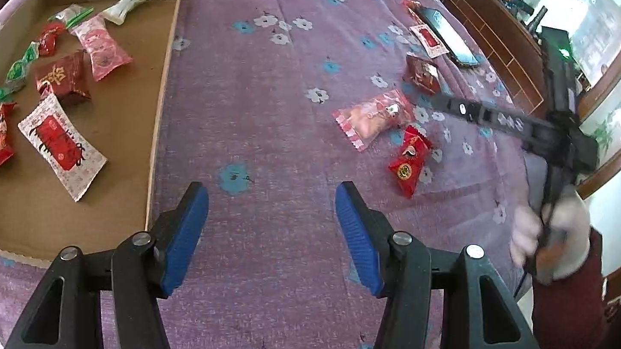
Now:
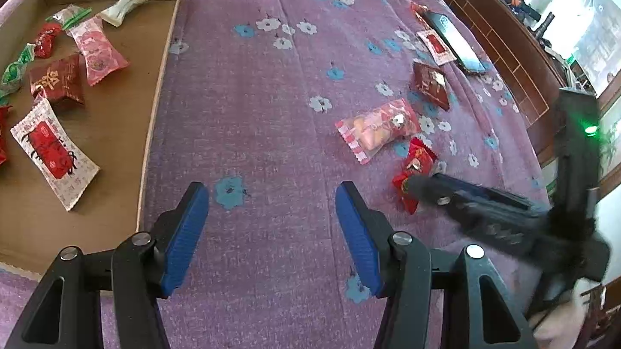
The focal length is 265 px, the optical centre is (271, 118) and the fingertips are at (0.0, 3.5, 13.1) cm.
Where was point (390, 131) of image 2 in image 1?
[385, 119]
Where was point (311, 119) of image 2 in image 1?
[309, 109]
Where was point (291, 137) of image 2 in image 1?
[291, 126]
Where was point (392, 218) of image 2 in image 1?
[390, 202]
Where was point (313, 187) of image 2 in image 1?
[313, 173]
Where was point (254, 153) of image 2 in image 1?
[256, 142]
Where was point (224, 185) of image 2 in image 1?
[228, 172]
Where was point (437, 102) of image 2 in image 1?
[430, 93]
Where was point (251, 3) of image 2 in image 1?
[249, 1]
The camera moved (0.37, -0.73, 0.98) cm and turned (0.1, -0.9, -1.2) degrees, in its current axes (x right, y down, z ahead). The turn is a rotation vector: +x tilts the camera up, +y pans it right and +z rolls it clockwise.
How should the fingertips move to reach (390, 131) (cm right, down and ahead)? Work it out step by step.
Match in image 1: (385, 119)
Lens distortion: small
Without the rotation = (385, 119) rotated by (-0.1, 0.9, 1.2) degrees = (390, 122)
Shift in y = 122 - 131 = -9 px, too small to triangulate
Depth by eye ~ 21.5 cm
Right of the camera ~ 10.4 cm
Down from the camera ~ 1.2 cm
Offset = (right, down, depth) - fingertips = (10.4, 1.2, 21.5) - (0.0, 3.5, 13.1) = (10.4, -2.3, 8.4) cm
Would the fingertips close on that exact spot? no
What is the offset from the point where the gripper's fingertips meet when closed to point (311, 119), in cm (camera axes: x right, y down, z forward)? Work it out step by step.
Match in image 1: (309, 109)
Lens distortion: small
Without the rotation = (309, 109) rotated by (-0.1, 0.9, 1.2) degrees = (313, 110)
Shift in y = 110 - 119 = -9 px, too small to triangulate
Depth by eye ~ 22.1 cm
Right of the camera = (x - centre x) * depth / focal length = (311 - 271) * 22.1 / 265 = 3.3 cm
Down from the camera = (y - centre y) * depth / focal length = (119 - 118) * 22.1 / 265 = 0.1 cm
Offset = (right, down, depth) - fingertips = (3.3, 0.1, 22.1) - (0.0, 3.5, 13.1) = (3.3, -3.4, 9.0) cm
Would the fingertips close on that exact spot? no
